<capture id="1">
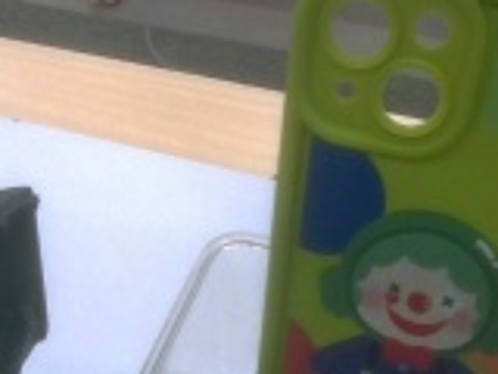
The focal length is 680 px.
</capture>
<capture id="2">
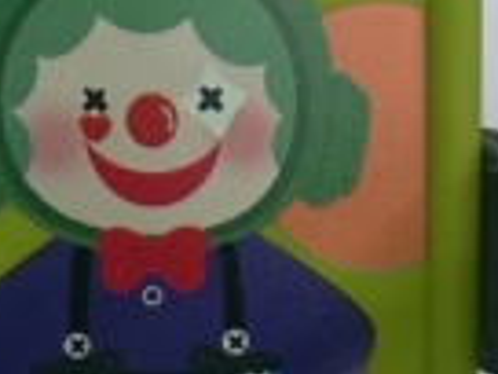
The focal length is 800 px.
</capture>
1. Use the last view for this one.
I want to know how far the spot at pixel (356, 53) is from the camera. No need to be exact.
About 84 mm.
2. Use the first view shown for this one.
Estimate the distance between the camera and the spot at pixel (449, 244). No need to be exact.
About 155 mm.
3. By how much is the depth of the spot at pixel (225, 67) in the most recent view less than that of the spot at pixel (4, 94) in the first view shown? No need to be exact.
320 mm.
